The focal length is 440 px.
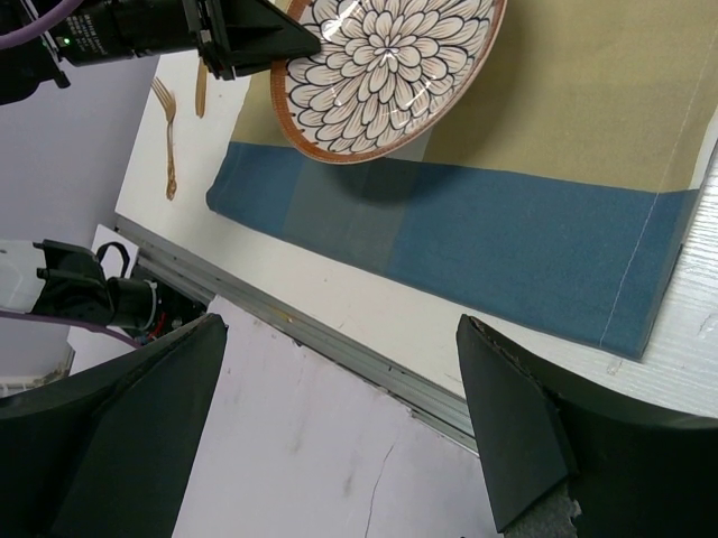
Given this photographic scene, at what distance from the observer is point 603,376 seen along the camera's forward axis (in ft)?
0.804

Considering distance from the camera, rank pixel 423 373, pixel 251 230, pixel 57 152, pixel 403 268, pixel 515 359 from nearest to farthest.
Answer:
pixel 515 359
pixel 423 373
pixel 403 268
pixel 251 230
pixel 57 152

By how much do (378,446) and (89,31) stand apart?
385 millimetres

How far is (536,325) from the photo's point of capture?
0.890 feet

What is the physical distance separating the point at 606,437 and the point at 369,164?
0.345 m

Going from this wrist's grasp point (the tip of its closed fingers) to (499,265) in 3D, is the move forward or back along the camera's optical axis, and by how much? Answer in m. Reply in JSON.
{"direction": "forward", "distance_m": 0.143}

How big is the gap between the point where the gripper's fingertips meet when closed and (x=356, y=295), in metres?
0.224

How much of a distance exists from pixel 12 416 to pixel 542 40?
13.62 inches

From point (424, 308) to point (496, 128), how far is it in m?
0.139

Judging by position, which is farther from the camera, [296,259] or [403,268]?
[296,259]

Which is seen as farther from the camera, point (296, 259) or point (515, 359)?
point (296, 259)

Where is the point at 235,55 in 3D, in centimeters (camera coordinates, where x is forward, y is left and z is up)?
(35.5, 10.1, 17.9)

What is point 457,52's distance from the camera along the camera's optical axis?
0.980 feet

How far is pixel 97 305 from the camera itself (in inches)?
19.53

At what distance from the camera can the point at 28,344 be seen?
759 mm

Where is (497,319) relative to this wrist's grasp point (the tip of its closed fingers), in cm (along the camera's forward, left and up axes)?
(14.1, -9.8, -1.3)

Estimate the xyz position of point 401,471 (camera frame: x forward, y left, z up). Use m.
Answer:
(0.315, -0.030, -0.141)

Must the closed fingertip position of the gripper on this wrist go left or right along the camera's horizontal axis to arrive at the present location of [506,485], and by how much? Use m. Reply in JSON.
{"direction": "right", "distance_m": 0.041}

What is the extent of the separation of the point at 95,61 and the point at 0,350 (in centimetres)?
62.8

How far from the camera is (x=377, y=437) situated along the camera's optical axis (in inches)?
13.07

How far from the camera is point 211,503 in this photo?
451mm

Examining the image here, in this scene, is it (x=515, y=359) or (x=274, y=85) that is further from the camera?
(x=274, y=85)

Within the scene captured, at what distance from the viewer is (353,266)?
378 mm

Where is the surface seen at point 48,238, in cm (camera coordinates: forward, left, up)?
(74.2, 53.0, 6.4)

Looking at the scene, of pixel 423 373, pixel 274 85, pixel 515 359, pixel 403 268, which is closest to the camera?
pixel 515 359

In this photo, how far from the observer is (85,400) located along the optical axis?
0.248 feet

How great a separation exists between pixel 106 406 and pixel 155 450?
0.026 m
